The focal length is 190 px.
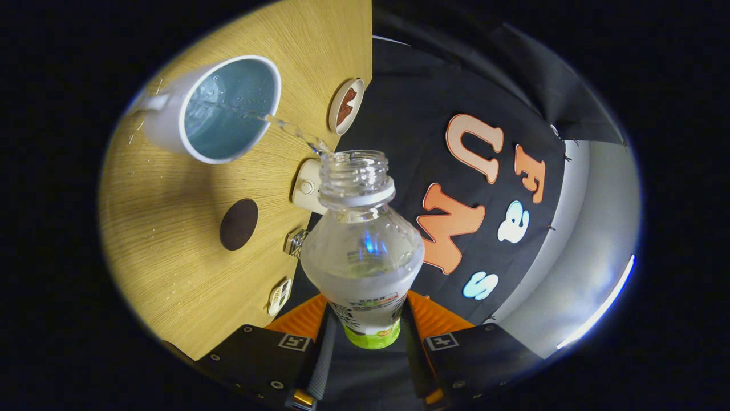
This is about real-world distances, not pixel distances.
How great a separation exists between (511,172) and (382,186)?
3.154ft

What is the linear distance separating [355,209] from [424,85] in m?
0.895

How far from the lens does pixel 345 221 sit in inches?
3.17

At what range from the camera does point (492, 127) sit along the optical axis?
66.9 cm

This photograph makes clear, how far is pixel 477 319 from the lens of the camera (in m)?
0.842

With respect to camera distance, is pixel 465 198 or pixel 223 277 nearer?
pixel 223 277

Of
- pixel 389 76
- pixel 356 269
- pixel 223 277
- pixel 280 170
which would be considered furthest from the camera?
pixel 389 76

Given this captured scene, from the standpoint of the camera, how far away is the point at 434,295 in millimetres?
767

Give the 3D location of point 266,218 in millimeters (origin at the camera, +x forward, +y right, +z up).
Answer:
(387, -242, -15)

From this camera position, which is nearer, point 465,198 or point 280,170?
point 280,170

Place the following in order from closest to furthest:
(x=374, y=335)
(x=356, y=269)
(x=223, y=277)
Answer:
(x=356, y=269) < (x=374, y=335) < (x=223, y=277)

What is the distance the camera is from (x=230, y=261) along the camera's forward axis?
11.27 inches

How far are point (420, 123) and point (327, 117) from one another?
0.400 m

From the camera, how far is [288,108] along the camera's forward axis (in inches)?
10.73

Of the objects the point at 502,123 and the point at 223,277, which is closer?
the point at 223,277

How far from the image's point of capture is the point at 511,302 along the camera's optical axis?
0.925m

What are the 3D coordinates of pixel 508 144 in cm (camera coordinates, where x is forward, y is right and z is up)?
(68.7, 69.3, 39.2)

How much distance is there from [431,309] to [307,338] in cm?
8.1

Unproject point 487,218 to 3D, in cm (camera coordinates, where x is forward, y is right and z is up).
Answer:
(72.6, 52.6, -2.9)

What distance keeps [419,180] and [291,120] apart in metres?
0.514

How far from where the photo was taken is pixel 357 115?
2.112 feet

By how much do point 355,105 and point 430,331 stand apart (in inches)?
25.52

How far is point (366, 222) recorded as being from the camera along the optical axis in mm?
81
